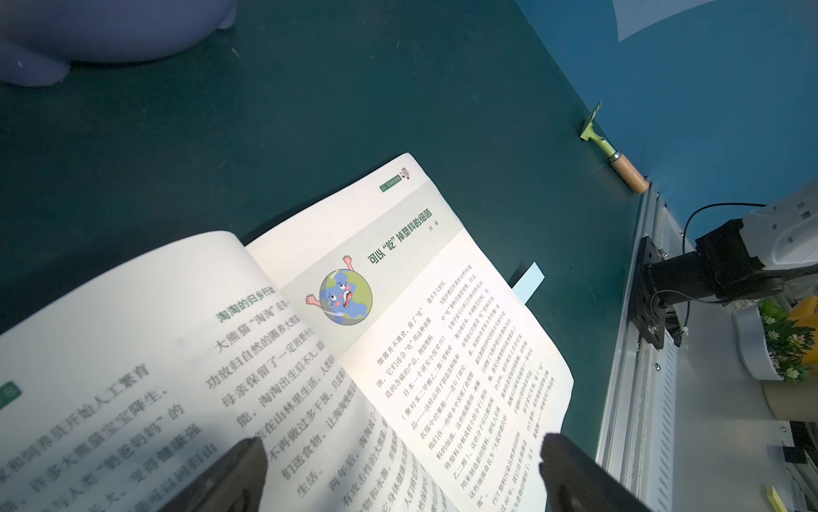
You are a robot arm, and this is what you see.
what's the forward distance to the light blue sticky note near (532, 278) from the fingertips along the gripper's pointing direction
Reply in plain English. Along the tool axis, the light blue sticky note near (532, 278) sits beyond the tool tip by 0.187m.
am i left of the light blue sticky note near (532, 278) Yes
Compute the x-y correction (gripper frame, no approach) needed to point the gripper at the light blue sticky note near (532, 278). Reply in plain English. In the gripper's own frame, pointing the fingers straight at the light blue sticky note near (532, 278) calls for a shift of 0.127m right and 0.051m down.
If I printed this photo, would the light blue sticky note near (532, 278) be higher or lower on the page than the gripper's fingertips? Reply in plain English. The light blue sticky note near (532, 278) is higher in the photo.
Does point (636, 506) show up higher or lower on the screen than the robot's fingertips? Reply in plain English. In the shot, point (636, 506) appears lower than the robot's fingertips.
